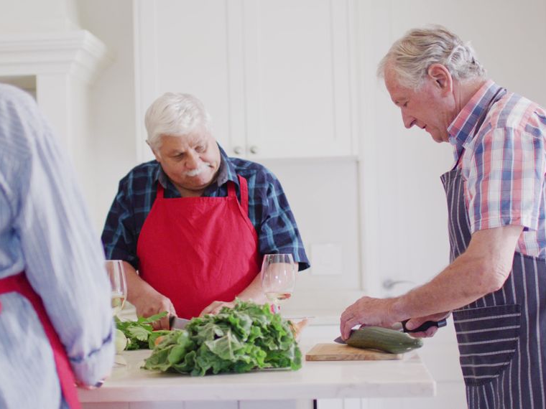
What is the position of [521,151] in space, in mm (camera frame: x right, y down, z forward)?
(478, -101, 1618)

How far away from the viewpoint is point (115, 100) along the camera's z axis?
3.90m

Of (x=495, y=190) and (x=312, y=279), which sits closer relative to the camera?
(x=495, y=190)

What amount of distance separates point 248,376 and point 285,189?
2.27m

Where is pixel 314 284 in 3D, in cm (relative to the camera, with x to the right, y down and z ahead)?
(18, 36, 375)

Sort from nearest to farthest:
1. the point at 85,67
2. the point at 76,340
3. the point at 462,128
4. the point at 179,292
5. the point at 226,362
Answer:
the point at 76,340, the point at 226,362, the point at 462,128, the point at 179,292, the point at 85,67

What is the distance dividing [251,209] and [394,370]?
110cm

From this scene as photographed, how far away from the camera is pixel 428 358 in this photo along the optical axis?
3.64 meters

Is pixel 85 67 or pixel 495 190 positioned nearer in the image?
pixel 495 190

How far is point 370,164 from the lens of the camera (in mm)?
3551

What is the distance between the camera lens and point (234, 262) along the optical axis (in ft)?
8.20

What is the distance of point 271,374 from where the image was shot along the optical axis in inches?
60.5

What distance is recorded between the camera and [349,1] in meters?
3.51

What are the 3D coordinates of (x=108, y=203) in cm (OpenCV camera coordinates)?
(-77, -1, 389)

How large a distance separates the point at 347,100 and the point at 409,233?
2.27ft

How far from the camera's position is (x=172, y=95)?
2538 mm

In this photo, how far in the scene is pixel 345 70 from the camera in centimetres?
350

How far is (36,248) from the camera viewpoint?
1186 millimetres

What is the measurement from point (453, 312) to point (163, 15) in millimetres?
2189

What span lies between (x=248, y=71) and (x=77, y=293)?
243 cm

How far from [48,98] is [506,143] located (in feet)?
7.85

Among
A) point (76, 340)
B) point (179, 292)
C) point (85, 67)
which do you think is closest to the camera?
point (76, 340)

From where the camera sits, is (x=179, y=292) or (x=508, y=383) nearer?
(x=508, y=383)
